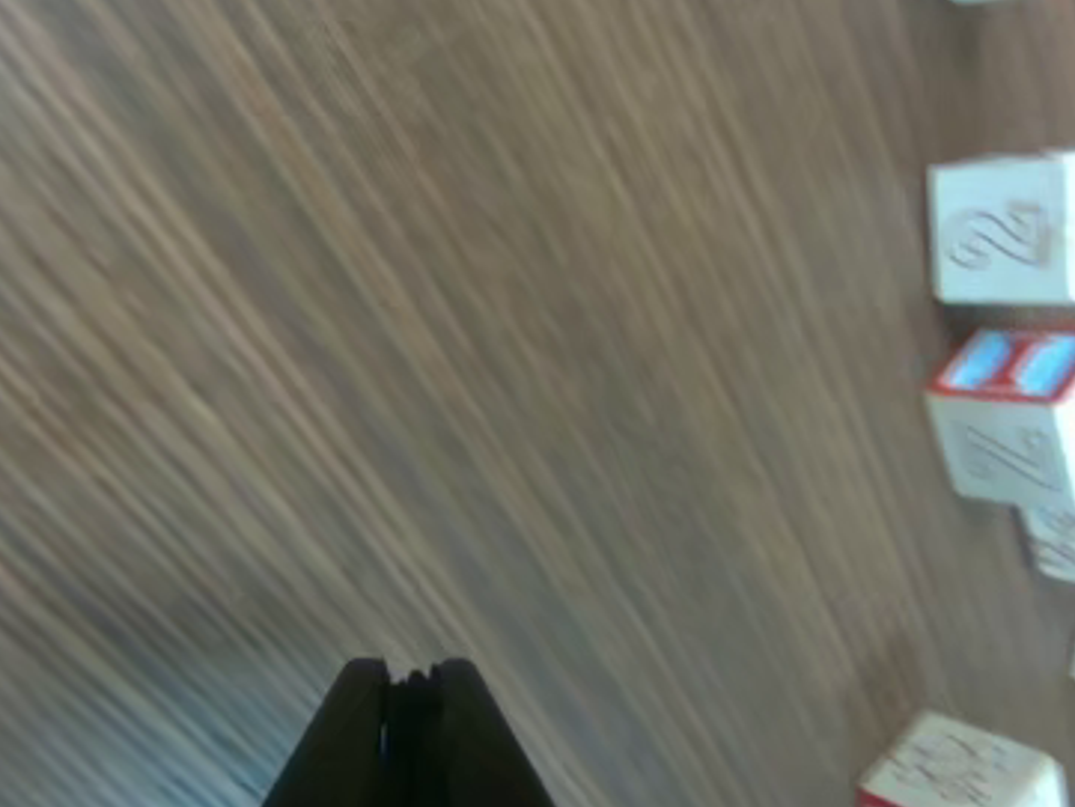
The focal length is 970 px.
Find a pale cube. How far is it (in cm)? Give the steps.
Location: (1037, 212)
Opposite edges: (1036, 156), (1036, 302)
Size in the image = 302 - 156 = 146 px
Actual size ≈ 3.0 cm
Distance = focal length · actual size / size in the image = 970 · 3.0 / 146 = 19.9 cm
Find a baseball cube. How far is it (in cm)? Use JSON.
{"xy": [966, 793], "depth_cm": 20.5}
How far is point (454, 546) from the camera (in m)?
0.149
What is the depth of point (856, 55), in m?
0.196
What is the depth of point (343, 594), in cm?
13.8
